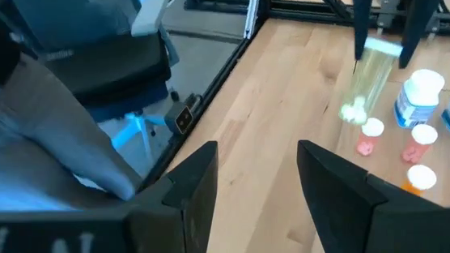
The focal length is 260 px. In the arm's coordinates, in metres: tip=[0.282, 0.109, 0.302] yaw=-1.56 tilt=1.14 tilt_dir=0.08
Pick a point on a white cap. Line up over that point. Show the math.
White cap: at (421, 174)
Where the gripper would land: below the image
Offset right in the image ≈ 0.168 m
Offset up in the image ≈ 0.088 m
Image right, in the arm's axes = (cos(yaw), sin(yaw)) = (cos(-1.56), sin(-1.56)) = (0.011, -1.000)
Image up, in the arm's axes = (-sin(yaw), cos(yaw)) = (1.000, 0.011)
Move = offset right × image right + offset up × image up = 0.168 × (0.011, -1.000) + 0.088 × (1.000, 0.011) = (0.090, -0.167) m
Target = tip + move = (0.282, 0.109) + (0.090, -0.167) = (0.372, -0.058) m
Distance to move = √(0.090² + (-0.167)²) = 0.190 m
Lined up before moving (within 0.02 m)? 0.190 ≥ 0.02, so no
